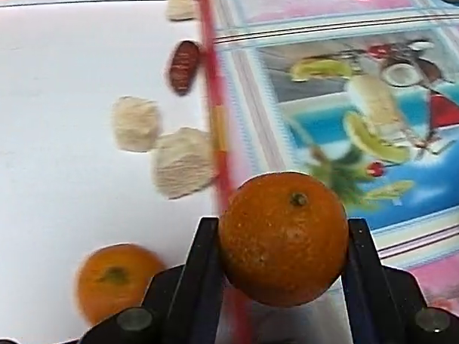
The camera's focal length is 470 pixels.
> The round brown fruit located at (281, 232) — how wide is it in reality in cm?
3.0 cm.
